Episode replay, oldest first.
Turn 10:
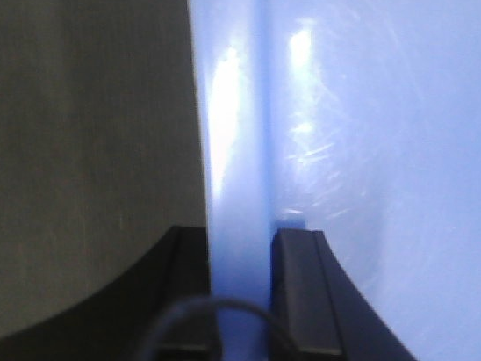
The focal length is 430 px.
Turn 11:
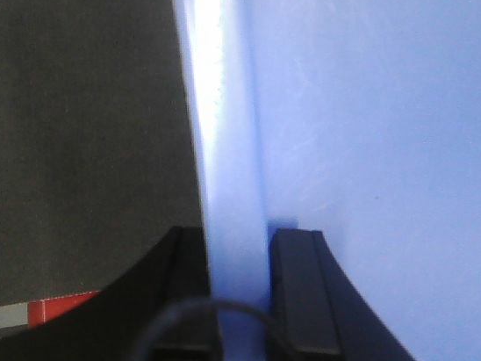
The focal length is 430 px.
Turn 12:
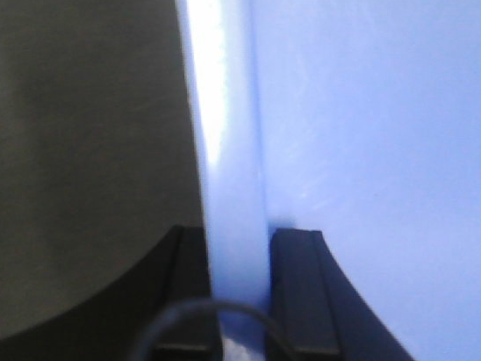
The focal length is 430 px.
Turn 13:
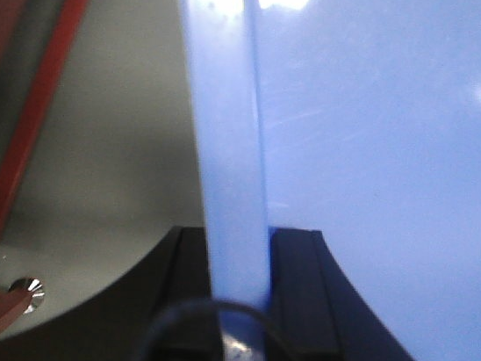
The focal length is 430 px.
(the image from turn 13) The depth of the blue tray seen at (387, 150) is 5.4 inches.
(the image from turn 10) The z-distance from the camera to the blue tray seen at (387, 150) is 5.9 inches.
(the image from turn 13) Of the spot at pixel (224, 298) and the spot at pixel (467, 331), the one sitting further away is the spot at pixel (467, 331).
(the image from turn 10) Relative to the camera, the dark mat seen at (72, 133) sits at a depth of 10.5 inches.
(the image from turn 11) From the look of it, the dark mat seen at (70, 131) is 13.8 inches from the camera.
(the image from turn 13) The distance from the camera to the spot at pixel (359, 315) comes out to 3.2 inches.
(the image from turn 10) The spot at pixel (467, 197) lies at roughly 6.0 inches from the camera.
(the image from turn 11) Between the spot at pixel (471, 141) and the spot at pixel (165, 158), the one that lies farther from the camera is the spot at pixel (165, 158).
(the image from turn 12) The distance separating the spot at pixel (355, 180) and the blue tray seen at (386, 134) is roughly 0.7 inches.
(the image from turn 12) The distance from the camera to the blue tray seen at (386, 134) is 5.6 inches.
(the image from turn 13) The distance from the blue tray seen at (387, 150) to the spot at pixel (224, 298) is 3.1 inches.
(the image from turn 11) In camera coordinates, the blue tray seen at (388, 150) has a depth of 5.3 inches.
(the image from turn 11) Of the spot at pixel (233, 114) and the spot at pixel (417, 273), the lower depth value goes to the spot at pixel (233, 114).
